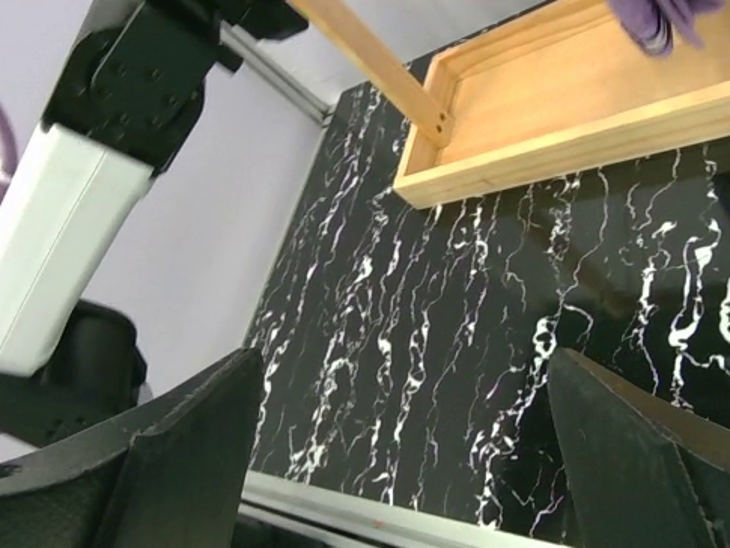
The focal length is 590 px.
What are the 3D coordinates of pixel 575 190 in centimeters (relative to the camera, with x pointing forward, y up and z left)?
(61.8, 9.0, -22.6)

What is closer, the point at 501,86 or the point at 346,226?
the point at 501,86

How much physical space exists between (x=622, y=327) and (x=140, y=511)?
49.5 cm

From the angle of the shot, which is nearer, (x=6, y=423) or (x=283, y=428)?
(x=6, y=423)

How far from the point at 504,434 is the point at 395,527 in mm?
148

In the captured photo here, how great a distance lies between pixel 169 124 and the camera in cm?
28.4

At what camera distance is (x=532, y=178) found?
2.176 ft

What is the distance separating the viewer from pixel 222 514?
0.391 ft

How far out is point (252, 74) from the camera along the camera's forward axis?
110.3 cm

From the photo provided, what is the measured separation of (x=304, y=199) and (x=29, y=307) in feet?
2.333

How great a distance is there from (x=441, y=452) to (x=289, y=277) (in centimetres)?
44.8

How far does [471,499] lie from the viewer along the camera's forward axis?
533mm

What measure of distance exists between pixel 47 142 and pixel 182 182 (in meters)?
0.739

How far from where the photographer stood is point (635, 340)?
49.0 centimetres

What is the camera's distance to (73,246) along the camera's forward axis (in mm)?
323

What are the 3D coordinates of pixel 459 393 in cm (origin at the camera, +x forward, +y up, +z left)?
(60.0, -12.3, -9.8)

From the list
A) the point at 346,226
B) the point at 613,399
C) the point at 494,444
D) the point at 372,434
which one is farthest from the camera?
the point at 346,226

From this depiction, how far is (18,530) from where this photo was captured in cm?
5.9

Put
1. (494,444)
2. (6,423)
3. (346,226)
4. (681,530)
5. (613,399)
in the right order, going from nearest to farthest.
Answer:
(681,530), (613,399), (6,423), (494,444), (346,226)

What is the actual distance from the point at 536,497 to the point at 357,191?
1.854ft

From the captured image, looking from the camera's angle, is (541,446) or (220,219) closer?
(541,446)

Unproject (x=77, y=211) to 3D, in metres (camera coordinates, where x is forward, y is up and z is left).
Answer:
(0.308, 0.031, 0.145)

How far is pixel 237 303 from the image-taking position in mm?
1052
